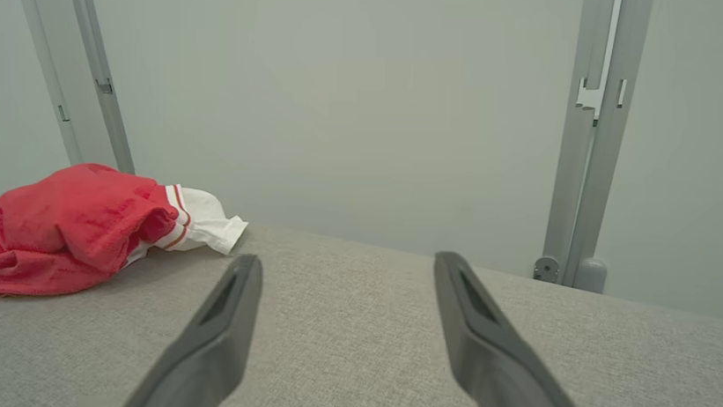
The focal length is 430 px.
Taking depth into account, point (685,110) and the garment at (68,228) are 70 cm apart.
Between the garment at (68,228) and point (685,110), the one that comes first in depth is the garment at (68,228).
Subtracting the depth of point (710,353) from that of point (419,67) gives 39 cm.
